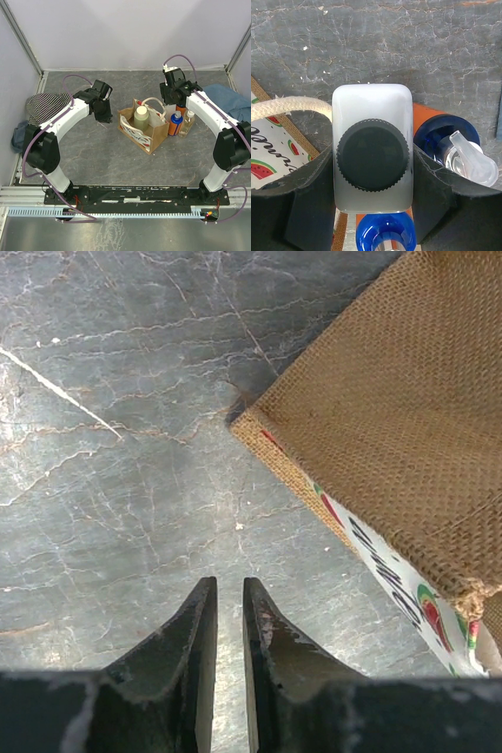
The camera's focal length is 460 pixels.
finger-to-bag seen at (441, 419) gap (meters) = 0.098
